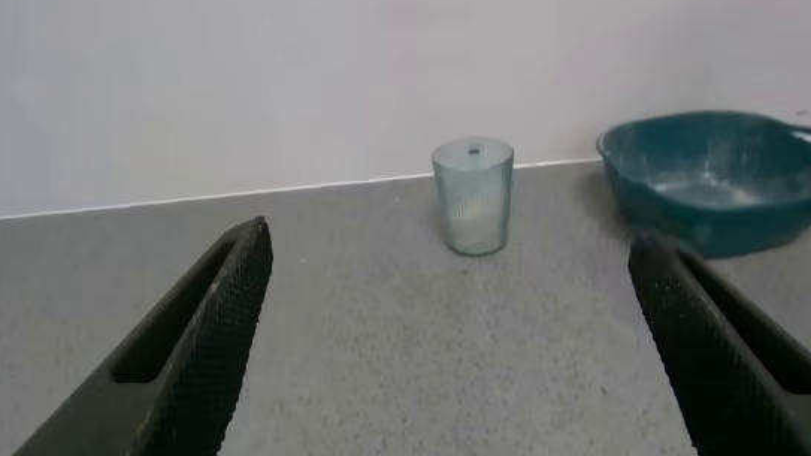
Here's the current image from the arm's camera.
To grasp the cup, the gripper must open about 7 cm.
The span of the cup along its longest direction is 13 cm.
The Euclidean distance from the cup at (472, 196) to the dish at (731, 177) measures 33 cm.
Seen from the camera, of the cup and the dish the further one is the dish.
